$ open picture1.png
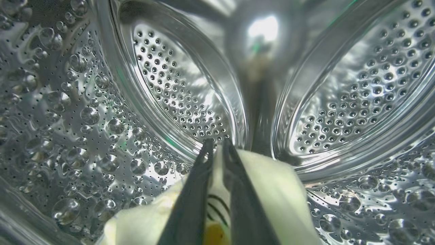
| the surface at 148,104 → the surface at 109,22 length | 13 centimeters |
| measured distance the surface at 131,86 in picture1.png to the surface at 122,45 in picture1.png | 6 centimeters |
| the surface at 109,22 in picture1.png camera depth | 22 centimeters |
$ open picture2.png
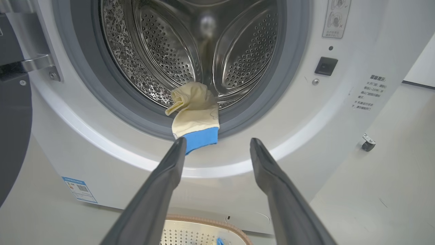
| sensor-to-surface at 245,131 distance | 29 centimeters |
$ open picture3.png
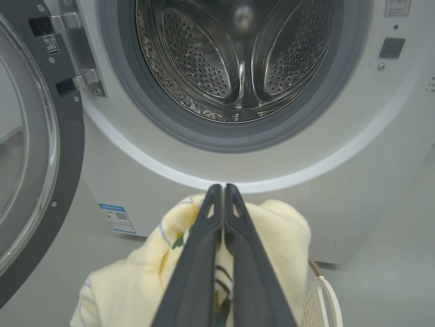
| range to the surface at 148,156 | 40 centimeters |
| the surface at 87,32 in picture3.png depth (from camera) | 29 centimeters |
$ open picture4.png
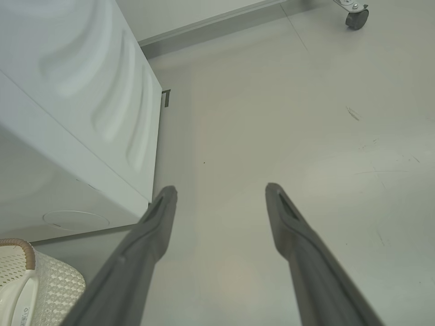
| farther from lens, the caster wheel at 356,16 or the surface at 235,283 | the caster wheel at 356,16 |
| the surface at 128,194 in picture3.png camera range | 46 centimeters |
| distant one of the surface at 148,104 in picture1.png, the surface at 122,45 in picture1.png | the surface at 148,104 in picture1.png |
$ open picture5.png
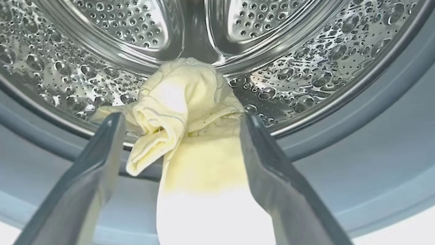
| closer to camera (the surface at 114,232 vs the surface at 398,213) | the surface at 398,213 |
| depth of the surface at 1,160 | 18 centimeters |
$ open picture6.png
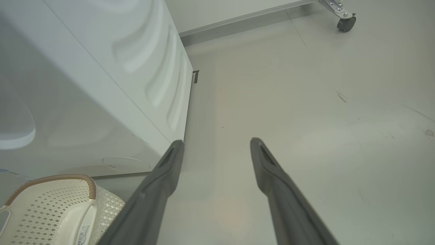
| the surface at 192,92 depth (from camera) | 65 centimeters |
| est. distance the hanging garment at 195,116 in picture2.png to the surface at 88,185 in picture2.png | 32 centimeters |
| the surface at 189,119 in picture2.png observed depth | 28 centimeters |
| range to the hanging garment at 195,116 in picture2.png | 29 centimeters |
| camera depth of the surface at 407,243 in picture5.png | 19 centimeters |
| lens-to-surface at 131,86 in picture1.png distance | 27 centimeters |
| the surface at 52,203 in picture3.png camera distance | 30 centimeters |
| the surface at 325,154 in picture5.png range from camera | 21 centimeters |
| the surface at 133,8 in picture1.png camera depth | 22 centimeters |
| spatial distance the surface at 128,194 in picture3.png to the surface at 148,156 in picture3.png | 11 centimeters |
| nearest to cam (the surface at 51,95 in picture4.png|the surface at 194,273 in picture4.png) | the surface at 51,95 in picture4.png |
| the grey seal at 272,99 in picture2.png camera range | 25 centimeters |
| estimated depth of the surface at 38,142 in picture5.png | 21 centimeters |
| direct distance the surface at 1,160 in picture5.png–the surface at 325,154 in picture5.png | 21 centimeters |
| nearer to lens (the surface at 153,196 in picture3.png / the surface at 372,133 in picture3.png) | the surface at 372,133 in picture3.png |
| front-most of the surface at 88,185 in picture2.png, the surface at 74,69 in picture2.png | the surface at 74,69 in picture2.png |
